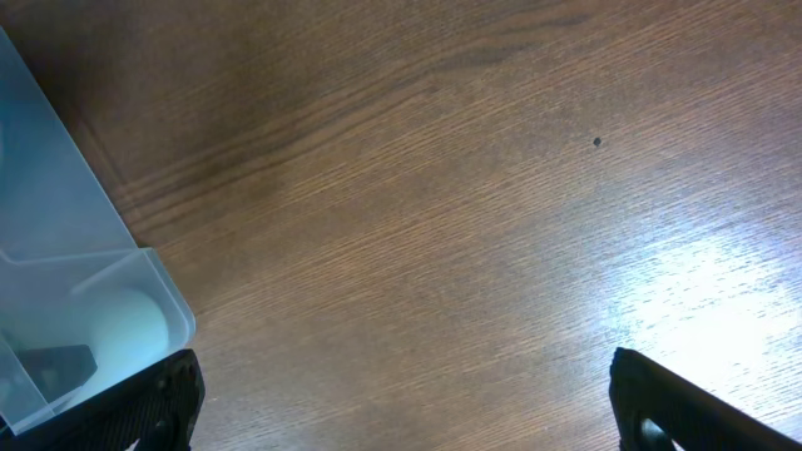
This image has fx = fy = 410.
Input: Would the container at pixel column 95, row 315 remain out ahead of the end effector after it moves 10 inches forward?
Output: no
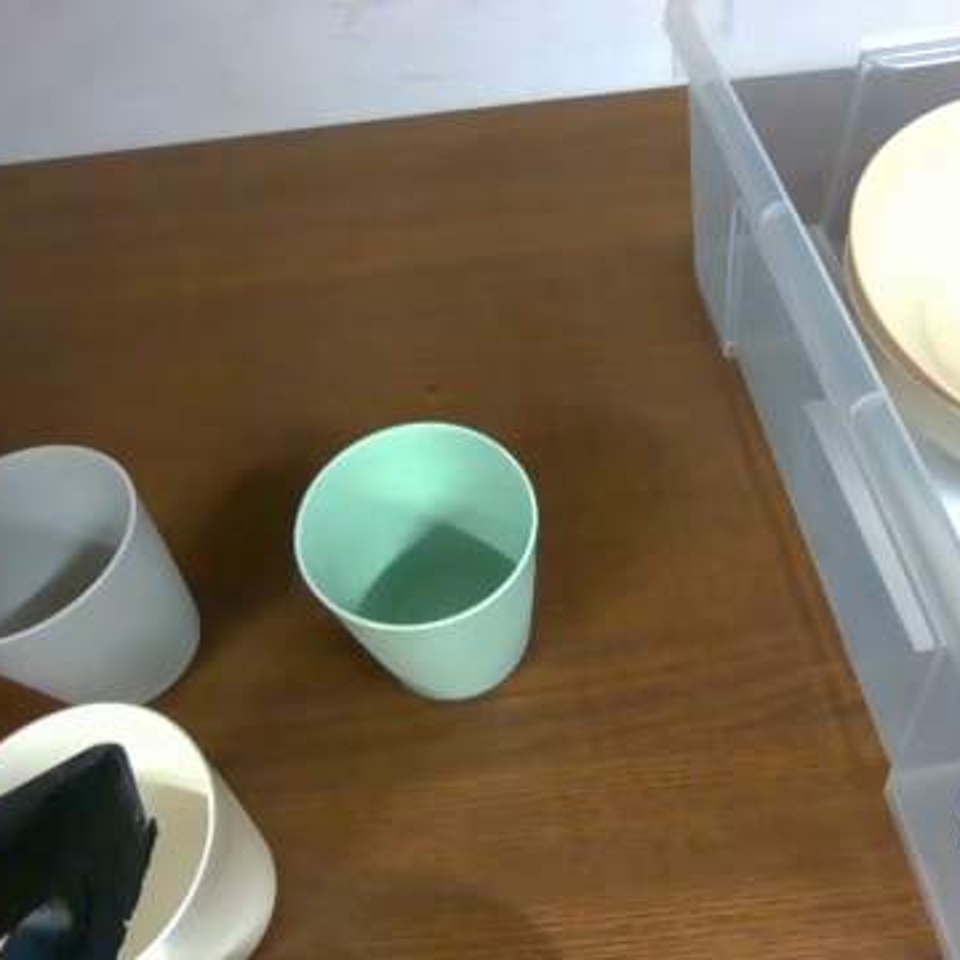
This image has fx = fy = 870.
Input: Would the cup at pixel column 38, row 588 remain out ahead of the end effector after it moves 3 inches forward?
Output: yes
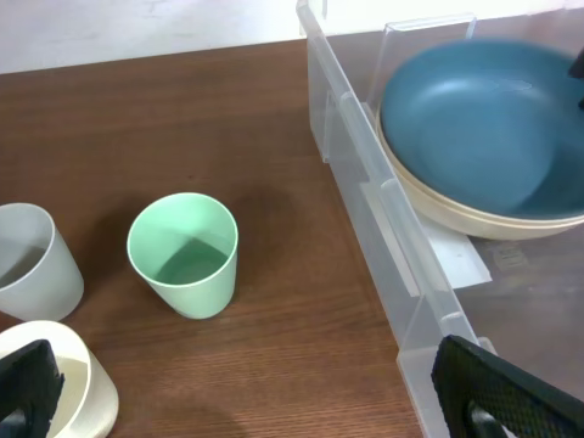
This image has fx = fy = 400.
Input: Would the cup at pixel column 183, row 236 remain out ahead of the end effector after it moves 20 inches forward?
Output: no
